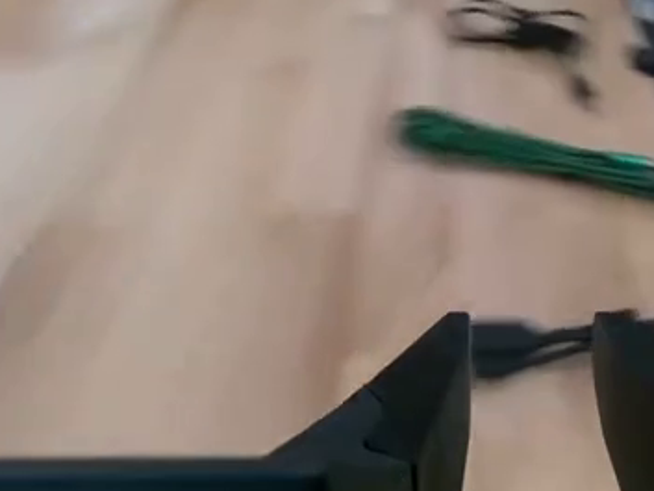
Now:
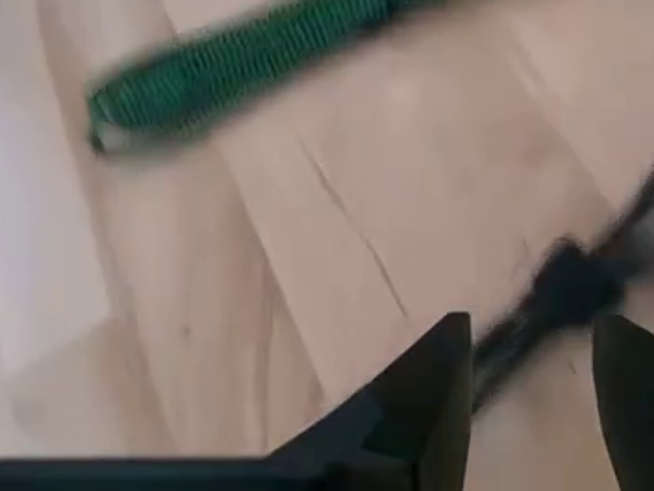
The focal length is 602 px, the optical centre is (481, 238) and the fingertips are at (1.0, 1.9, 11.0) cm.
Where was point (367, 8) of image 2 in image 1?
[565, 165]
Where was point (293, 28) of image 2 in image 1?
[521, 148]
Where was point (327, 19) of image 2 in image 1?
[543, 157]
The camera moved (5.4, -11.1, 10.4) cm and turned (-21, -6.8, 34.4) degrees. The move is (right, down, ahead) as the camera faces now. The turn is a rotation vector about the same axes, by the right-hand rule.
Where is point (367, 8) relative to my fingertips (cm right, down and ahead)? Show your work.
Same point in image 1: (565, 165)
Lens distortion: small
Corrected for the turn = (565, 165) rotated by (21, 6.8, -34.4) degrees = (515, -137)
Shift in x = 515 − 367 = 148 px
Pixels from centre = 515 − 481 = 34 px
Depth = (focal length × move right − pixels from centre × move ahead) / shift = (602 × 5.4 − 34 × 10.4) / 148 = (3250.8 − 353.6) / 148 = 2897.2 / 148 = 19.6 cm
Right of the camera = (x − centre x) × depth / focal length = (367 − 481) × 19.6 / 602 = -3.7 cm
Down from the camera = (y − centre y) × depth / focal length = (8 − 238) × 19.6 / 602 = -7.5 cm
From the fingertips = (right, down, depth) − fingertips = (-3.7, -7.5, 19.6) − (1.0, 1.9, 11.0) = (-4.7, -9.4, 8.6) cm
Between the fingers? no
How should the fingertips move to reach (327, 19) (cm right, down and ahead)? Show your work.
Same point in image 1: (543, 157)
Lens distortion: small
Corrected for the turn = (543, 157) rotated by (21, 6.8, -34.4) degrees = (489, -129)
Shift in x = 489 − 327 = 162 px
Pixels from centre = 489 − 481 = 8 px
Depth = (focal length × move right − pixels from centre × move ahead) / shift = (602 × 5.4 − 8 × 10.4) / 162 = (3250.8 − 83.2) / 162 = 3167.6 / 162 = 19.6 cm
Right of the camera = (x − centre x) × depth / focal length = (327 − 481) × 19.6 / 602 = -5.0 cm
Down from the camera = (y − centre y) × depth / focal length = (19 − 238) × 19.6 / 602 = -7.1 cm
From the fingertips = (right, down, depth) − fingertips = (-5.0, -7.1, 19.6) − (1.0, 1.9, 11.0) = (-6.0, -9.0, 8.6) cm
Between the fingers? no
